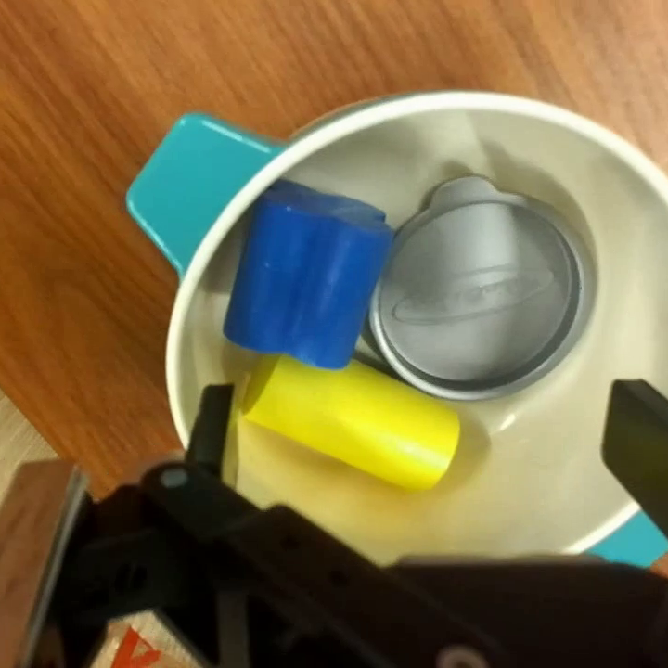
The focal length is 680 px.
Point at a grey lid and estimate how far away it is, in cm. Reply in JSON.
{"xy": [481, 300], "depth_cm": 20.8}
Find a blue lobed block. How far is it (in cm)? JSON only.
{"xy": [320, 235], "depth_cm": 15.8}
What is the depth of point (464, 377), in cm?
21.4
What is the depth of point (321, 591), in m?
0.082
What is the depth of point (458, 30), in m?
0.187
